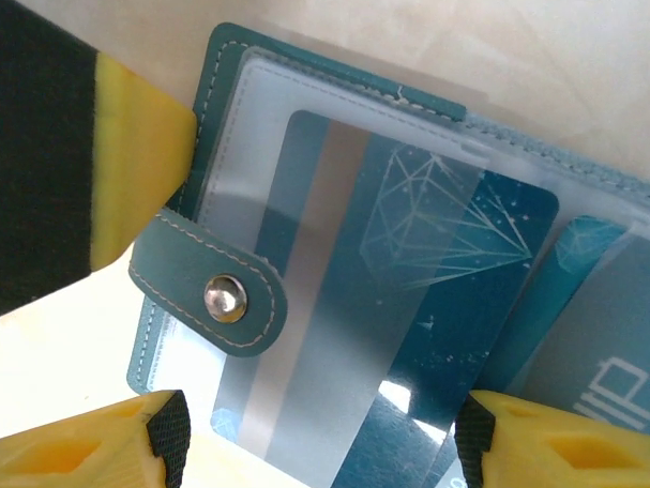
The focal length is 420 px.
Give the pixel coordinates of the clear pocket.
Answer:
[258,131]

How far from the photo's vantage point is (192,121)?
9.3cm

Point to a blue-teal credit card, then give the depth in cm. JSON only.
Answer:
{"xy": [406, 311], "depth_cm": 8.7}

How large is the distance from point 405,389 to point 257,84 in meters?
0.074

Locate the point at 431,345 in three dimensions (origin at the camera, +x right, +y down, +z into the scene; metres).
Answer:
(0.022, 0.021, 0.087)

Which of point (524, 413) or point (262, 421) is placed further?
point (262, 421)

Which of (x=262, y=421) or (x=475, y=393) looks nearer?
(x=475, y=393)

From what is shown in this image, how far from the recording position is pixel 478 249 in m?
0.081

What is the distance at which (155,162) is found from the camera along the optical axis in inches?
3.19

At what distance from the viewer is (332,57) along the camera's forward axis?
91 mm

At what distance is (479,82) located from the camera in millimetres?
84

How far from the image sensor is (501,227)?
7.9cm

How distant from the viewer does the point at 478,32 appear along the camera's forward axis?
0.082 meters

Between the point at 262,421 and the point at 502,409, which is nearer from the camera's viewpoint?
the point at 502,409

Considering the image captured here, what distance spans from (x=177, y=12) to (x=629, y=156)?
3.99 inches

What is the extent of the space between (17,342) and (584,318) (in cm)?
16.5

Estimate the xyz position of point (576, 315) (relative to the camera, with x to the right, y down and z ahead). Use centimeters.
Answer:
(4.9, 1.4, 8.2)

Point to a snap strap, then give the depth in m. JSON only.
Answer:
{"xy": [218, 295], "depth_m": 0.089}

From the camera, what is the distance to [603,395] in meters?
0.083

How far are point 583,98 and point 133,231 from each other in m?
0.089
